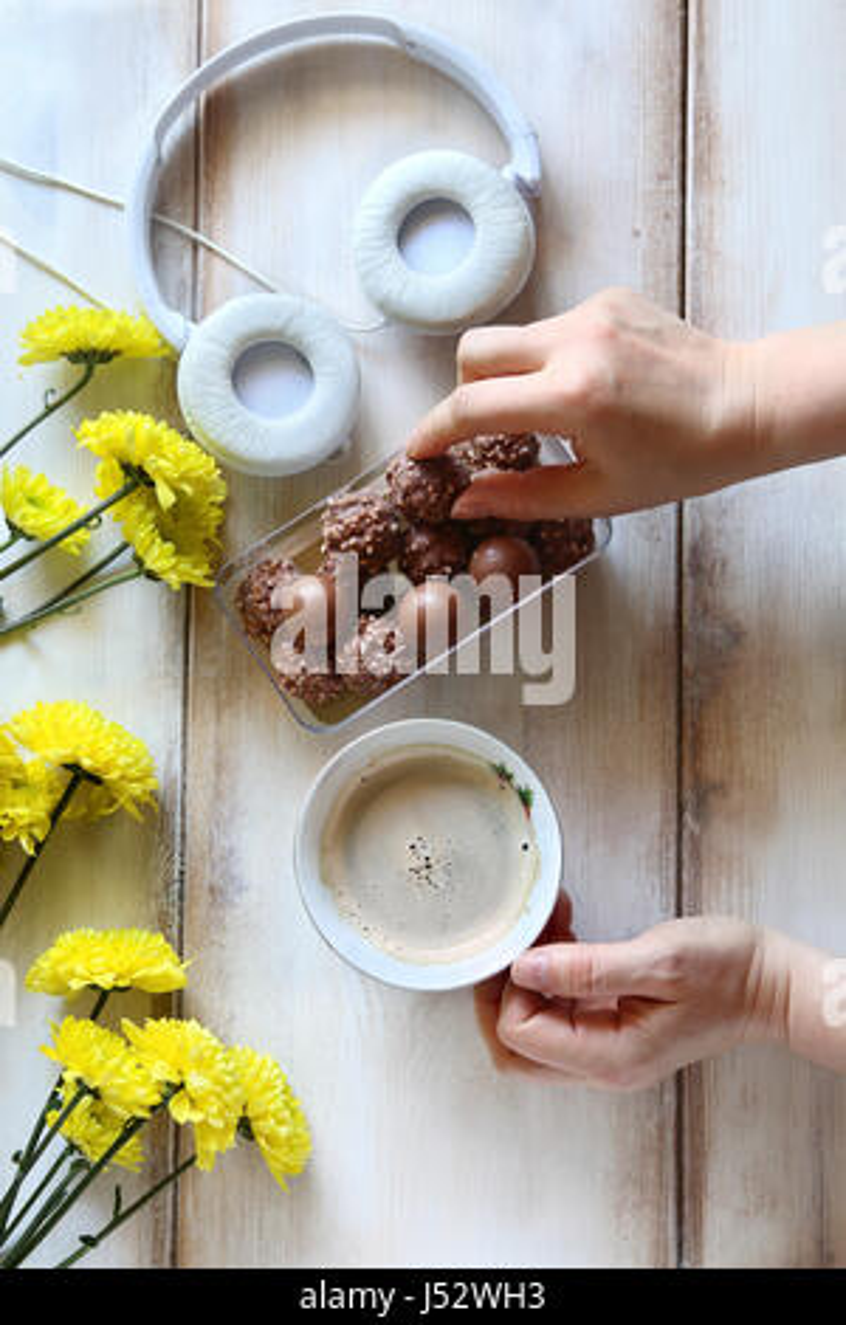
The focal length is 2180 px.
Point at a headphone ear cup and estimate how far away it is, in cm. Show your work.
Pixel: (241, 421)
Edge pixels: (218, 308), (320, 460)
Size in the image = √((320 − 218)² + (460 − 308)²) = 183 px
Real size ≈ 6.8 cm
Depth = focal length × real size ÷ size in the image = 2180 × 6.8 ÷ 183 = 81.0 cm
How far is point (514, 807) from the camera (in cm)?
81.3
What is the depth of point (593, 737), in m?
0.841
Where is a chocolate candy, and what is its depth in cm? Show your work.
Pixel: (263, 599)
Edge pixels: (252, 638), (277, 559)
Size in the image = √((277 − 252)² + (638 − 559)²) = 83 px
Real size ≈ 3.1 cm
Depth = focal length × real size ÷ size in the image = 2180 × 3.1 ÷ 83 = 81.4 cm
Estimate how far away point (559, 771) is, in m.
0.841
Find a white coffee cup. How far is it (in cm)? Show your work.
Pixel: (353, 934)
Edge pixels: (362, 737), (483, 979)
Size in the image = √((483 − 362)² + (979 − 737)²) = 271 px
Real size ≈ 10.0 cm
Depth = focal length × real size ÷ size in the image = 2180 × 10.0 ÷ 271 = 80.4 cm
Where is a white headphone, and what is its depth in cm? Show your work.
Pixel: (376, 257)
Edge pixels: (195, 432), (494, 77)
Size in the image = √((494 − 195)² + (432 − 77)²) = 464 px
Real size ≈ 17.3 cm
Depth = focal length × real size ÷ size in the image = 2180 × 17.3 ÷ 464 = 81.3 cm
